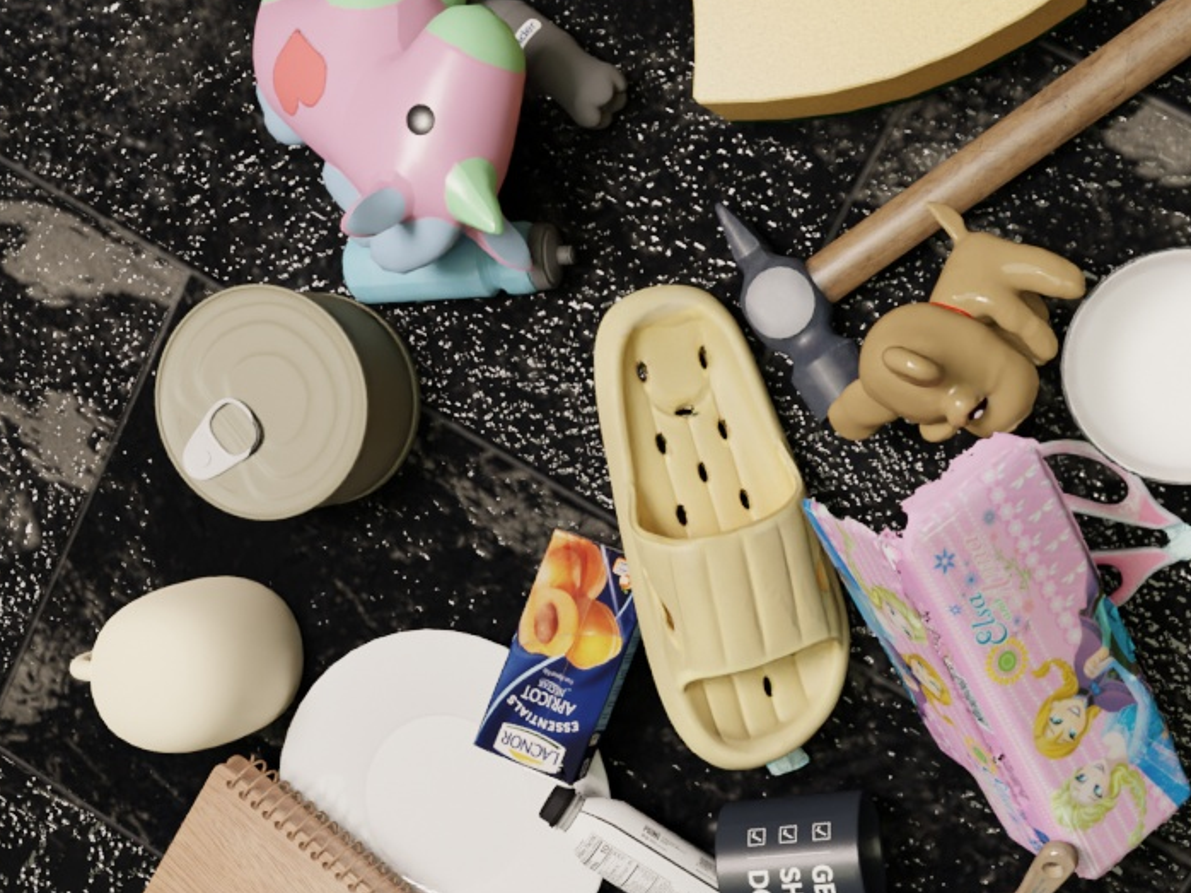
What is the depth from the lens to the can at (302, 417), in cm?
88.4
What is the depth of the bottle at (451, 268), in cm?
86.9
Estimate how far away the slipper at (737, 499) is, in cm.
81.4
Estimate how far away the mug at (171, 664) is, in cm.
90.4
